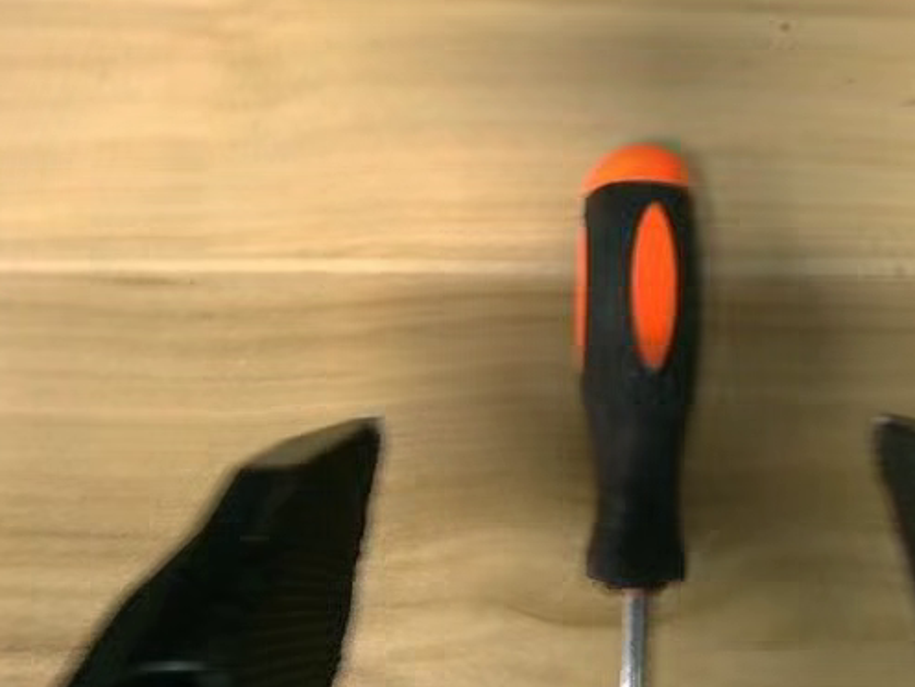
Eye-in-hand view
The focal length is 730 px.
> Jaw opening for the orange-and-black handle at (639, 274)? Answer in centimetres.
2.2 centimetres
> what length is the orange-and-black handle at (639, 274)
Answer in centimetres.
8.9 centimetres
